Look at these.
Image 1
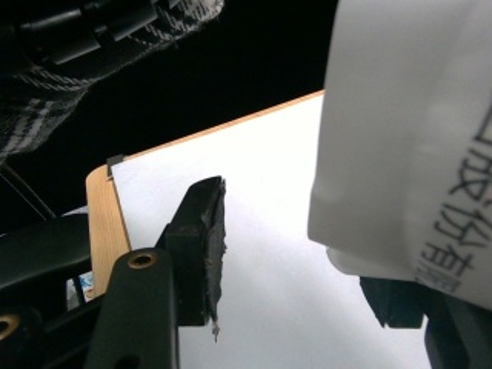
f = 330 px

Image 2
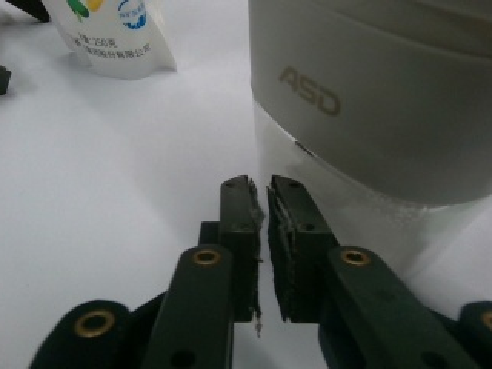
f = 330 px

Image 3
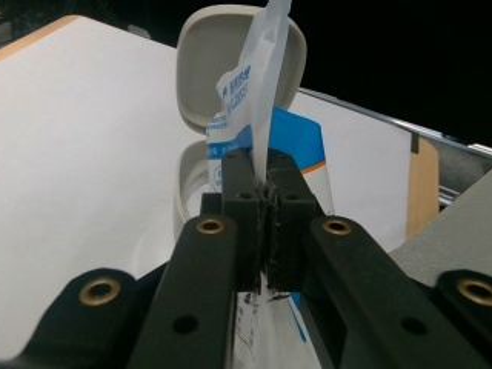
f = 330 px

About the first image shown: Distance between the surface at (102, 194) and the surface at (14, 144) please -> approx. 11.3 inches
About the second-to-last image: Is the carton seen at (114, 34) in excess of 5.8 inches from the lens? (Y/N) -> Y
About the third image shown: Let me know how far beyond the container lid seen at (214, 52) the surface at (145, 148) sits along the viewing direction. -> approx. 6.0 inches
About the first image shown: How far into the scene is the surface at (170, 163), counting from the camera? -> approx. 14.2 inches
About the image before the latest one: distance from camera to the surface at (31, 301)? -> approx. 5.4 inches
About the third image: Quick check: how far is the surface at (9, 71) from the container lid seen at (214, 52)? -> approx. 13.1 inches
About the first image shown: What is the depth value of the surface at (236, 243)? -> approx. 9.9 inches
